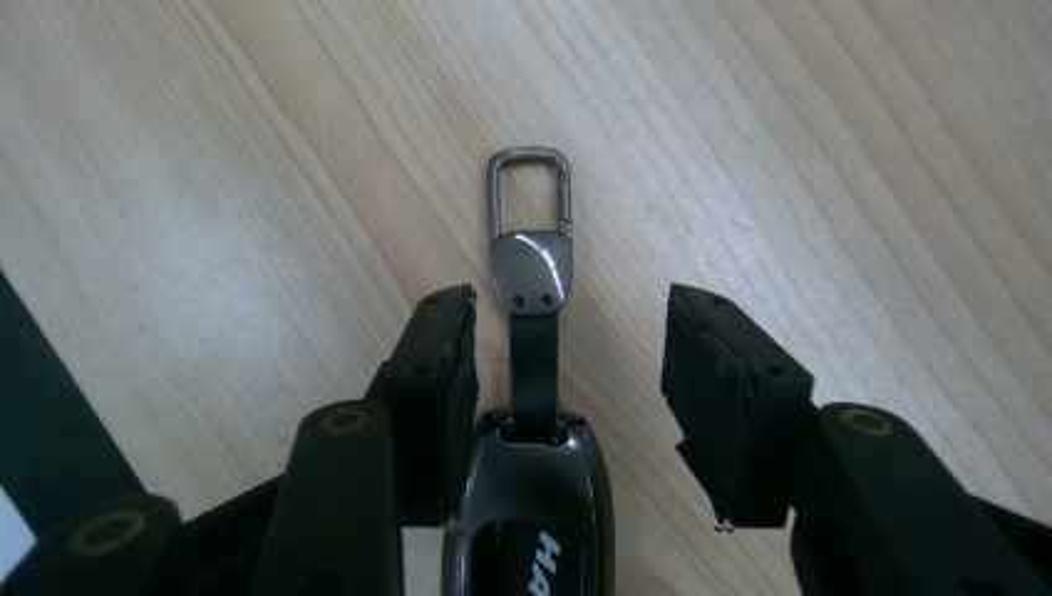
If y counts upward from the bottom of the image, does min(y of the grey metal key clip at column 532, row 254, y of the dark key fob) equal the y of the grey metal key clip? no
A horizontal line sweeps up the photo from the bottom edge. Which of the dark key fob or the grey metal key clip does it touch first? the dark key fob
